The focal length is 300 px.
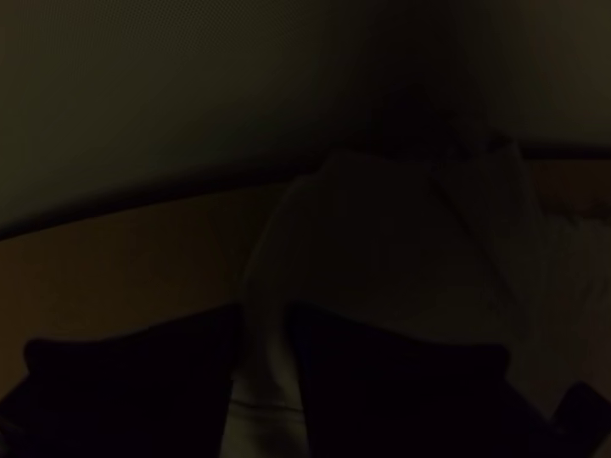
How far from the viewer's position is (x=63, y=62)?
0.260 feet

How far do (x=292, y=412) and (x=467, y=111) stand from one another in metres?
0.198

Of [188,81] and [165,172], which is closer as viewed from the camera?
[188,81]

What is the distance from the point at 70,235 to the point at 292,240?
0.123m

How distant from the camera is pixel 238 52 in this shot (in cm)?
11.0

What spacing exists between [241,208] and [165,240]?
3.9cm

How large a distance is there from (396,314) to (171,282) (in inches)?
3.81

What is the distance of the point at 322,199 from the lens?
0.124m

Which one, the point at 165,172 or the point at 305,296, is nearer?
the point at 305,296

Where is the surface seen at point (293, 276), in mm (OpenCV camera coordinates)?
(-5, 18, 110)

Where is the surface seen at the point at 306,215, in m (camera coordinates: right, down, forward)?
(0.001, -0.006, 0.120)

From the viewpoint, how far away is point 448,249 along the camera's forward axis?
124 mm

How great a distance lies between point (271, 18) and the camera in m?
0.101

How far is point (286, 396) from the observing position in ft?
0.288

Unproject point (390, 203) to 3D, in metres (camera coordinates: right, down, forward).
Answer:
(0.039, -0.011, 0.129)

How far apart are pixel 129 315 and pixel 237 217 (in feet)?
0.225

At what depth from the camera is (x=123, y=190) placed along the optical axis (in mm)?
150

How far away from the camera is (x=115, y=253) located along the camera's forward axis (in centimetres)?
12.2

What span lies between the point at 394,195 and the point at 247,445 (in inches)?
4.77

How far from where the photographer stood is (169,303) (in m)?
0.115

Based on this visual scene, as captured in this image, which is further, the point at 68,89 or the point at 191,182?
the point at 191,182
